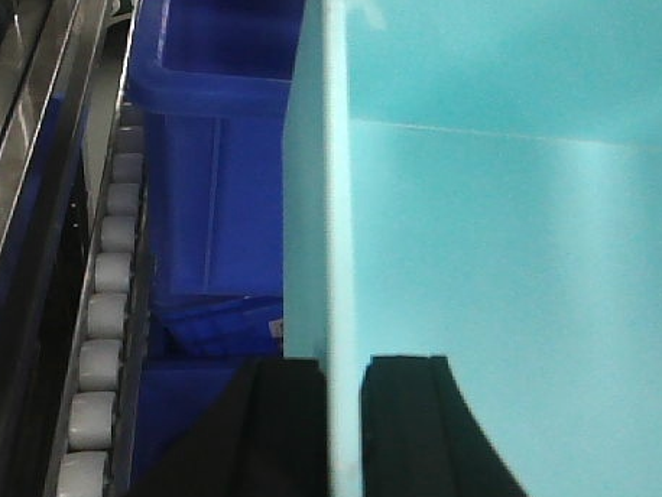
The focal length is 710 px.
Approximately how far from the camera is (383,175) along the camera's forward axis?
0.810 ft

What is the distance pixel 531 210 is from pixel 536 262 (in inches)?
0.74

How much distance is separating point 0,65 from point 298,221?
0.537m

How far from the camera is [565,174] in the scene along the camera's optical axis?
0.818 feet

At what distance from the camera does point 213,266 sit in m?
0.479

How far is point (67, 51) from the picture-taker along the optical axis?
0.668m

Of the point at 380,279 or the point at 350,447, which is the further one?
the point at 380,279

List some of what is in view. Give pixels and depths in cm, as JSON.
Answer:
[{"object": "blue bin", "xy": [535, 246], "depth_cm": 23.1}]

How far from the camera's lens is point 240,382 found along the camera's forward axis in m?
0.106

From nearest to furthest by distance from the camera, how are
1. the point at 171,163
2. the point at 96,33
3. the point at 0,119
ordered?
1. the point at 171,163
2. the point at 0,119
3. the point at 96,33

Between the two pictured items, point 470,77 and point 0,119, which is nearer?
point 470,77

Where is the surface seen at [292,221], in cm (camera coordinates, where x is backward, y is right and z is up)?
(-21.7, -1.2, 0.8)

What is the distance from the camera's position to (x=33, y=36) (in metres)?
0.674

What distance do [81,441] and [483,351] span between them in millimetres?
286

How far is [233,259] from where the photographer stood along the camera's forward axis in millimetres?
471

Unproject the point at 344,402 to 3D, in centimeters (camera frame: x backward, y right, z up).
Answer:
(-10.0, 0.2, -2.1)

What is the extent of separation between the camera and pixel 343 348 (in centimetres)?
11.0

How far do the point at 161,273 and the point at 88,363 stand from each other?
2.97 inches
